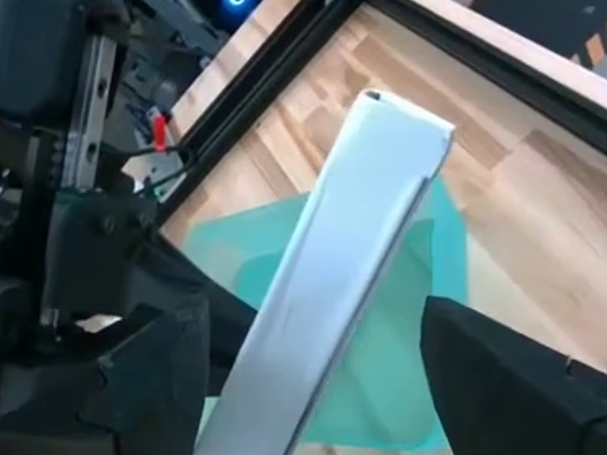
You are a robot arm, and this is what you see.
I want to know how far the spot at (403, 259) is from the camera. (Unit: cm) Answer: Approximately 41.5 cm.
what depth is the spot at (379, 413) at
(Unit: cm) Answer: The spot at (379, 413) sits about 37.5 cm away.
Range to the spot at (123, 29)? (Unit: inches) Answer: Looks like 6.1 in.
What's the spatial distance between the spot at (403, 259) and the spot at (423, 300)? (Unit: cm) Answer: Somewhere around 3.8 cm.
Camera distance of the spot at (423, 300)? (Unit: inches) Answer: About 15.4 in.
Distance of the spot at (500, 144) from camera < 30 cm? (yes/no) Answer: No.
